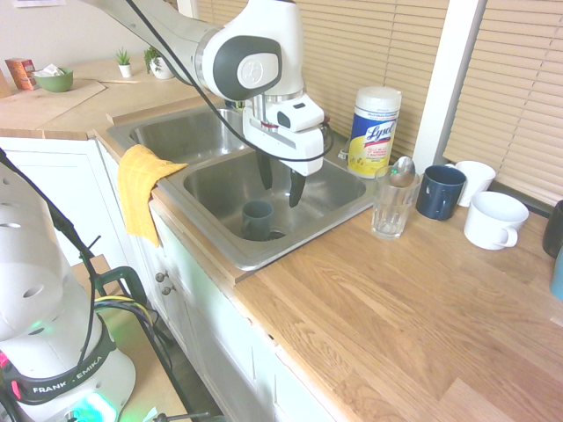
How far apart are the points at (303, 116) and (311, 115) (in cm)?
1.4
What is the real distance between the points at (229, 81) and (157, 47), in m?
0.134
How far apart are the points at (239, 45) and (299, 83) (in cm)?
13.4
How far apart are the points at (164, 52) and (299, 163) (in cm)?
26.3
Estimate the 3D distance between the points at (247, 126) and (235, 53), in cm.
23.1
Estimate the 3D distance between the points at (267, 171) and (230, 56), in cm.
28.9
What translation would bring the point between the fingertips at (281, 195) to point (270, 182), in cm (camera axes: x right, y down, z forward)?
-2.2, -2.9, 2.1
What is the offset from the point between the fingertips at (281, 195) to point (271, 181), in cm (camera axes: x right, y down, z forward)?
-2.0, -3.0, 2.1
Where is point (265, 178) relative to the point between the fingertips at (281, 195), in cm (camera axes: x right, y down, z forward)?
-3.2, -3.5, 0.7
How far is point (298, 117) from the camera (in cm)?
52.9
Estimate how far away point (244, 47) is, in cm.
44.4
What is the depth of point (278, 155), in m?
0.618
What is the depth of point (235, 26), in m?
0.457
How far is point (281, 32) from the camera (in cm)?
48.5
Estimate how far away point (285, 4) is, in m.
0.475
